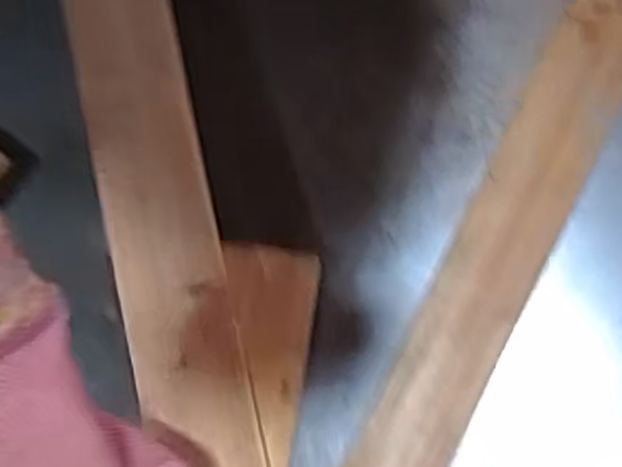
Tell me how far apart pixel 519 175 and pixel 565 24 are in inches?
4.41

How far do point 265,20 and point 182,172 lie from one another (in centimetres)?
12.9

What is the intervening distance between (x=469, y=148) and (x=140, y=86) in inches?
8.12

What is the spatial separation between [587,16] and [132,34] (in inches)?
11.32

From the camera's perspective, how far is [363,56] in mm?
564

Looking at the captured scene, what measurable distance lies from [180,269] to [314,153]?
123mm

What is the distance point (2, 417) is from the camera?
0.347 m

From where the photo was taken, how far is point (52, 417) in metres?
0.359

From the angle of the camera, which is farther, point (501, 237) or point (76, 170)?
point (76, 170)

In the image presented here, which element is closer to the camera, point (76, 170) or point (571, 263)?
point (571, 263)

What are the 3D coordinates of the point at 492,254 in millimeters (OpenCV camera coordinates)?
(112, 13, 493)

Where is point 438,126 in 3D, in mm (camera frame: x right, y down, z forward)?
(86, -72, 546)

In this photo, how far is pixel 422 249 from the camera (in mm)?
532

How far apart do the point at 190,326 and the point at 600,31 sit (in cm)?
31.9

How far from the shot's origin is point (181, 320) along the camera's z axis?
483 millimetres

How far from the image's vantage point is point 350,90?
56.0cm

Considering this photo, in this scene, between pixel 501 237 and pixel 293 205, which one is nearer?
pixel 501 237

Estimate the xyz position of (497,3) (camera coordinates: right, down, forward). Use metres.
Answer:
(0.127, -0.156, 0.551)

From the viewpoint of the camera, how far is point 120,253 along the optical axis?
0.496 m

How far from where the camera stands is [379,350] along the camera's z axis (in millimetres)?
523

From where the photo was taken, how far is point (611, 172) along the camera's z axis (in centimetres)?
52.5
